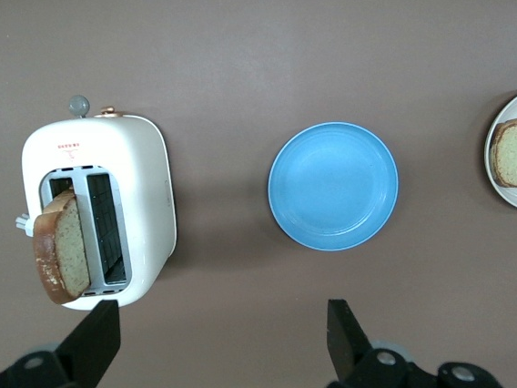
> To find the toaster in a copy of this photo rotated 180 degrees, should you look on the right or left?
Right.
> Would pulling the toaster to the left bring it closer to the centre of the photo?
No.
